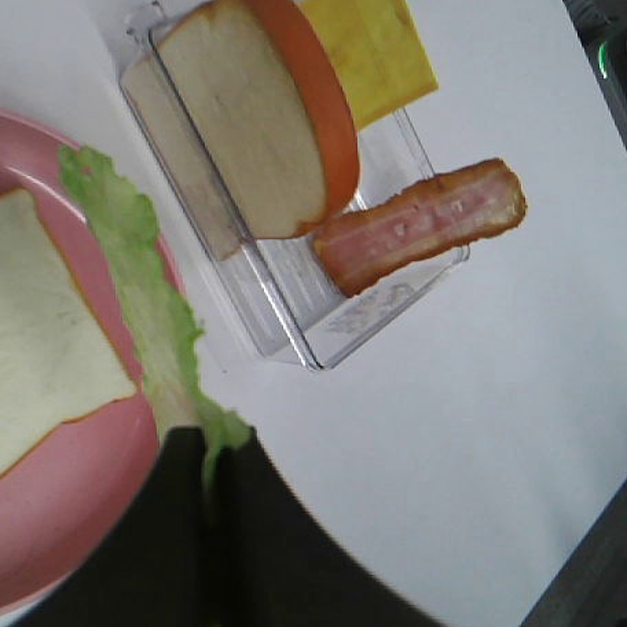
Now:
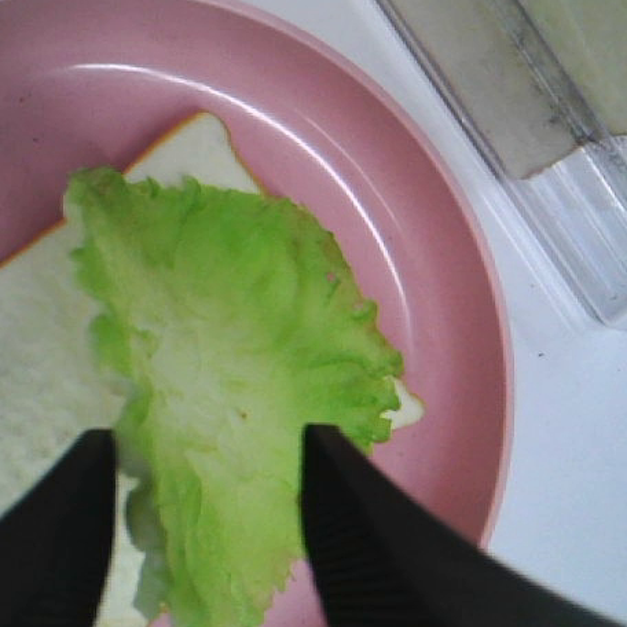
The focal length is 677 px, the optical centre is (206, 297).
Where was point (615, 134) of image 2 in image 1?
[256, 238]
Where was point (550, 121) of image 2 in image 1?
[229, 227]
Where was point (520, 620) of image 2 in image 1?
on the gripper
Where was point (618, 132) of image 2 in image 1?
[257, 237]
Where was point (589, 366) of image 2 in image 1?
[254, 384]
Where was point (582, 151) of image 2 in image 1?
[242, 247]
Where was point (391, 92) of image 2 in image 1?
[147, 194]
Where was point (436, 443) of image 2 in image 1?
[146, 416]
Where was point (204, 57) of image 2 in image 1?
[24, 153]
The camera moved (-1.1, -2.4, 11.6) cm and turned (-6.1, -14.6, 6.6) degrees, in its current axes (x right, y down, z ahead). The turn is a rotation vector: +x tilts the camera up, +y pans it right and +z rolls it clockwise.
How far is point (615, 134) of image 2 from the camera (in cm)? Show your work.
Match in image 1: (256, 238)
Lens distortion: small
Corrected for the turn = (256, 238) rotated by (6.1, 14.6, -6.6) degrees = (427, 143)
Disparity in x = 427 − 615 = -188 px
Pixels from centre = 427 − 206 = 221 px
Depth = (focal length × move right − pixels from centre × move ahead) / disparity = (677 × (-1.1) − 221 × 11.6) / (-188) = (-744.7 − 2563.6) / (-188) = -3308.3 / (-188) = 17.6 cm
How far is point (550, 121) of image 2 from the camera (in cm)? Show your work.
Match in image 1: (229, 227)
Lens distortion: small
Corrected for the turn = (229, 227) rotated by (6.1, 14.6, -6.6) degrees = (396, 136)
Disparity in x = 396 − 550 = -154 px
Pixels from centre = 396 − 206 = 190 px
Depth = (focal length × move right − pixels from centre × move ahead) / disparity = (677 × (-1.1) − 190 × 11.6) / (-154) = (-744.7 − 2204) / (-154) = -2948.7 / (-154) = 19.1 cm
